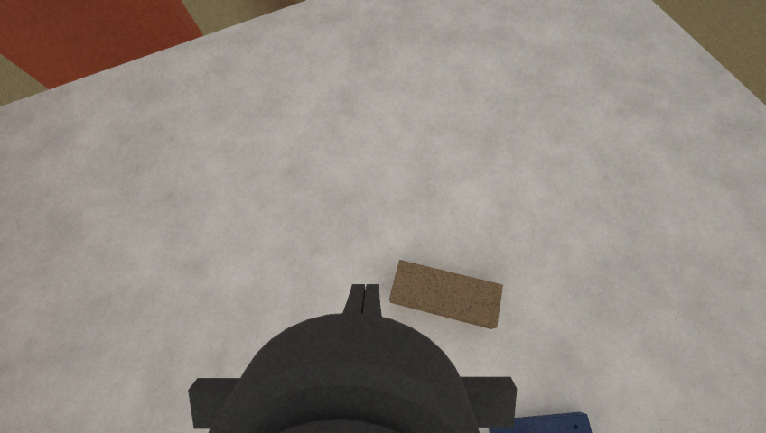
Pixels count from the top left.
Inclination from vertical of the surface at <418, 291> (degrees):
90
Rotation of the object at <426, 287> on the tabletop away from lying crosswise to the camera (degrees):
15
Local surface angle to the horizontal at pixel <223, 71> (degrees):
0
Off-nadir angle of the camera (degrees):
22
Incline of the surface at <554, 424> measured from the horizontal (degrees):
0
